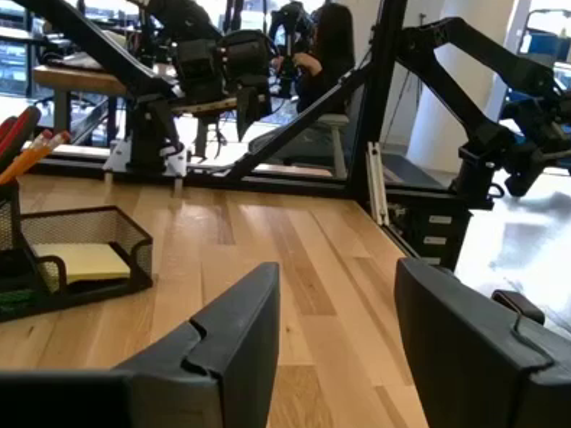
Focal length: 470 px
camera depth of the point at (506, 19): 3.496 meters
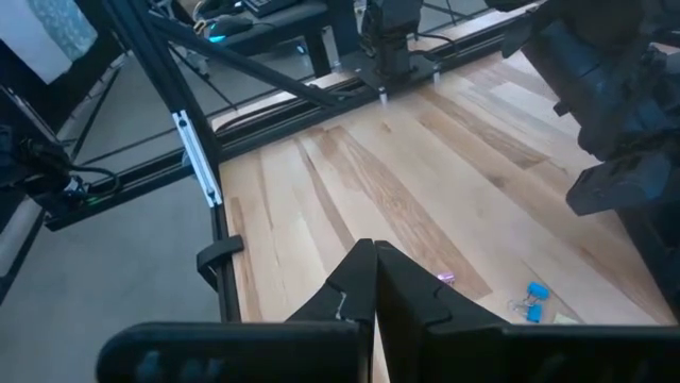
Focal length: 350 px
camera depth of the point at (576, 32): 0.244 meters
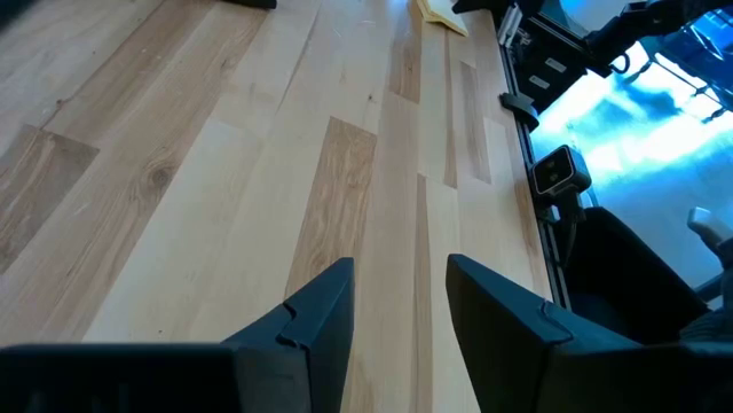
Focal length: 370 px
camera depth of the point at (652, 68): 3.853 meters
